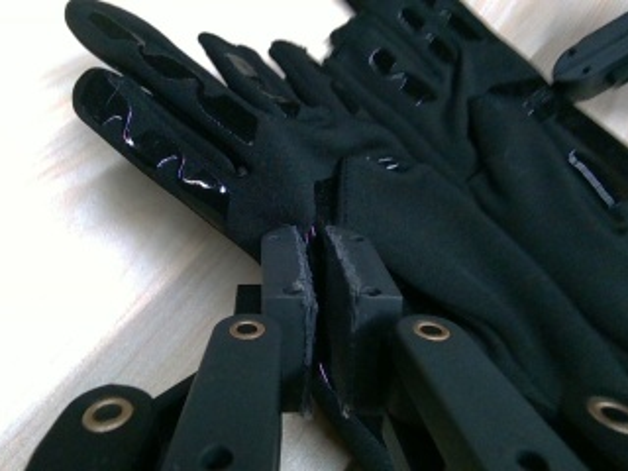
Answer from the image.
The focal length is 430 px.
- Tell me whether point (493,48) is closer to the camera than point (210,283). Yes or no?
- No.
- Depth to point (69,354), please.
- 11.1cm.
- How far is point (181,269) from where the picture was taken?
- 13.0cm.
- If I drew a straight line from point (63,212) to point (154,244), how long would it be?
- 2.9cm.
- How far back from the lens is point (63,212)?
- 12.5cm.
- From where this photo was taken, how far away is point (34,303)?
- 11.3cm.
